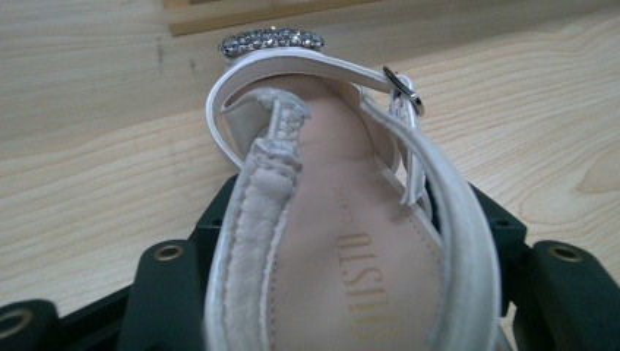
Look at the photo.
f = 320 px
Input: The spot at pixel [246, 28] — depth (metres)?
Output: Approx. 0.241m
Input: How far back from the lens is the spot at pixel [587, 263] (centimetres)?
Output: Approx. 6.2cm
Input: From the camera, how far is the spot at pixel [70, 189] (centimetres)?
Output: Approx. 16.2cm
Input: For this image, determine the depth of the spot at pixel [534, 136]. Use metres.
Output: Approx. 0.199m
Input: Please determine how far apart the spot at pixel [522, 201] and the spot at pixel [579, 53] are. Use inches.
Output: Approx. 6.3in
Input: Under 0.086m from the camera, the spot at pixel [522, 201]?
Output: No
